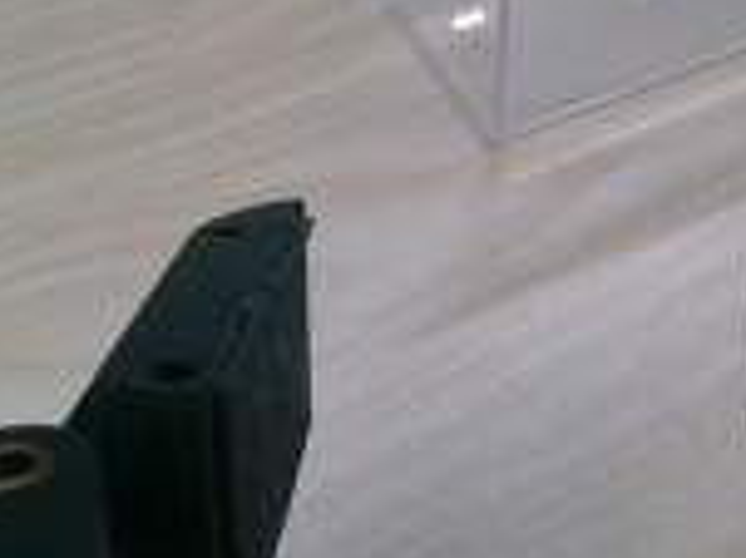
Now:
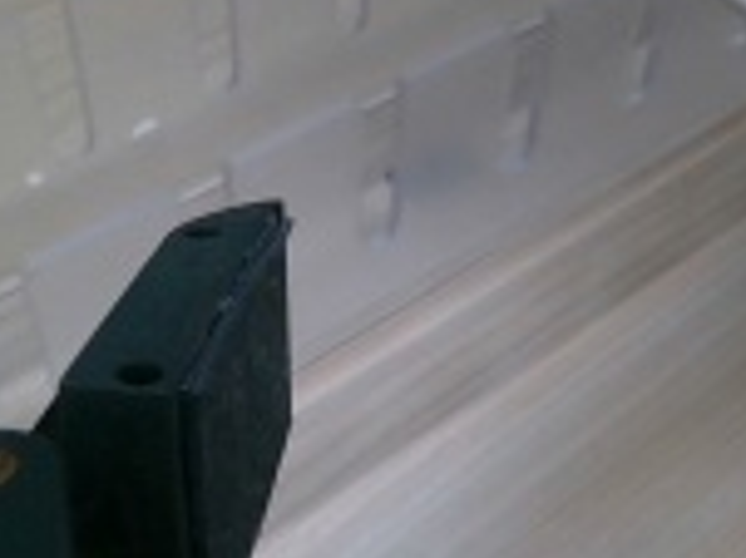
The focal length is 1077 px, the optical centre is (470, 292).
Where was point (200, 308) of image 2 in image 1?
on the gripper
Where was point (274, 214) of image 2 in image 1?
on the gripper
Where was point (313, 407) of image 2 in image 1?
out of view
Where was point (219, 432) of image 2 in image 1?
on the gripper
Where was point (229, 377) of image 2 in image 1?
on the gripper
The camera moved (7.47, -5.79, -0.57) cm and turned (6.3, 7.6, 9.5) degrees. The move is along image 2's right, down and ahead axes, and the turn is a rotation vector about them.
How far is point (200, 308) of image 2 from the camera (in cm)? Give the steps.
Match in image 1: it moves with the camera, so can't triangulate
Depth ≈ 8.9 cm
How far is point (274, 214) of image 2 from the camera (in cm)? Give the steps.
Match in image 1: it moves with the camera, so can't triangulate
Depth ≈ 11.0 cm
